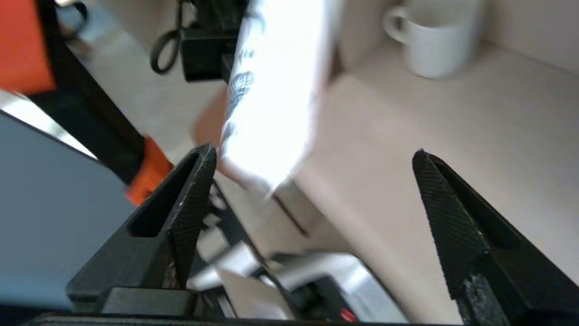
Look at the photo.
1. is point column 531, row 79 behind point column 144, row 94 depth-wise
No.
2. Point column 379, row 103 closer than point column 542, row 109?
No.
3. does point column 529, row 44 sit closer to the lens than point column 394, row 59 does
Yes.
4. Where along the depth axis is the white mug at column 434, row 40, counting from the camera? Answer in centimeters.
38.2 cm.
